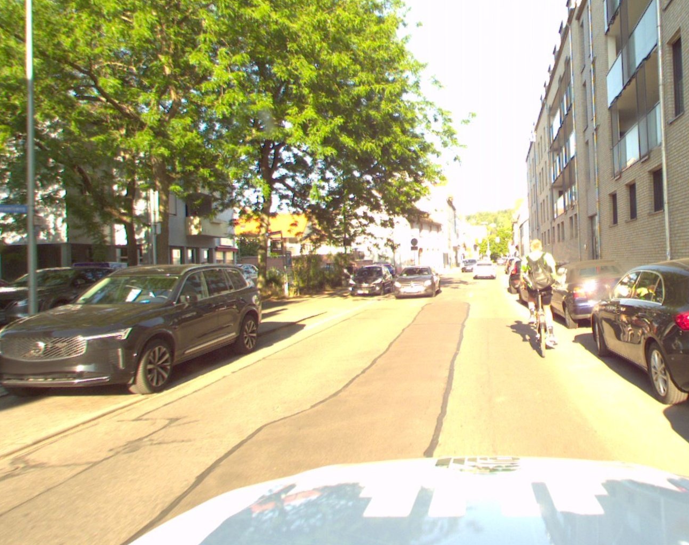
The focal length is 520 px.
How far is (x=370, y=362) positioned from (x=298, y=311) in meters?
10.5

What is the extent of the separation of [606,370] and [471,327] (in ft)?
17.0

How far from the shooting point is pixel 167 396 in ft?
26.2

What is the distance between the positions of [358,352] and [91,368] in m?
3.95

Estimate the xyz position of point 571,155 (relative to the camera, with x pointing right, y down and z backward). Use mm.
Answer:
(12787, -6557, -27254)

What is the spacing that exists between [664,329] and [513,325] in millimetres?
7085

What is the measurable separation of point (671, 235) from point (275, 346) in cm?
997

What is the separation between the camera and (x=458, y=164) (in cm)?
2035

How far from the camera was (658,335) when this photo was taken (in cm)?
460

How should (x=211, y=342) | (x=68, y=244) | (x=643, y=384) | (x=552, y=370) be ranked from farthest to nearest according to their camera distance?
1. (x=68, y=244)
2. (x=211, y=342)
3. (x=552, y=370)
4. (x=643, y=384)

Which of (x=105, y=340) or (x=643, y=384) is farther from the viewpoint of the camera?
(x=105, y=340)

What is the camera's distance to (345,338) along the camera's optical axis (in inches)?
460

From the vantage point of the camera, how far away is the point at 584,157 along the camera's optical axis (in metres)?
23.4

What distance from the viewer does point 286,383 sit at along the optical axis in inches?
304

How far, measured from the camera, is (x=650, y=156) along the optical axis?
42.8 feet

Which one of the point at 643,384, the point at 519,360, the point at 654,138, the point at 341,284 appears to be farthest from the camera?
the point at 341,284

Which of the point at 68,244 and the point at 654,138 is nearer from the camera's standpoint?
the point at 654,138

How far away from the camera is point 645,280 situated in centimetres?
555

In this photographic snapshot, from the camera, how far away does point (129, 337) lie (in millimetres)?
7697

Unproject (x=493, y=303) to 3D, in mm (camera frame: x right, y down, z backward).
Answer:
(5365, 1117, -17995)

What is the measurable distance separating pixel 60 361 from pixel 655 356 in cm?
712

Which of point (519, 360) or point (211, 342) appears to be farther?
point (211, 342)

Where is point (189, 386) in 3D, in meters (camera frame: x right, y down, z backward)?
(-2.15, 1.65, -8.47)
